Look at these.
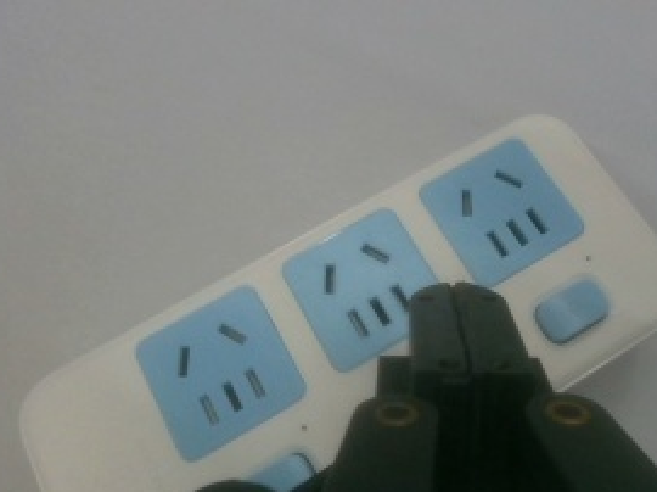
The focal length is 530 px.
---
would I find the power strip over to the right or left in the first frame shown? left
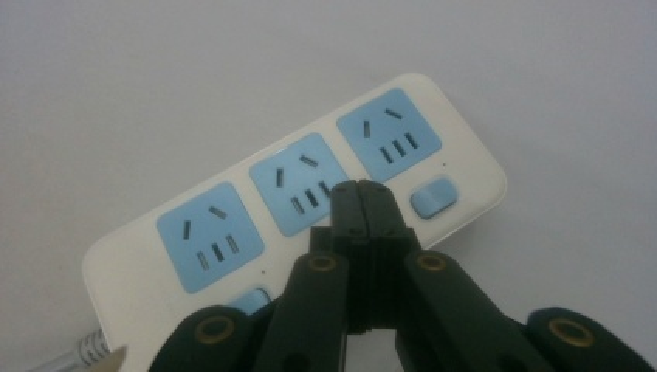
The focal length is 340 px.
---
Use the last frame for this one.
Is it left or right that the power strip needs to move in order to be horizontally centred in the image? right
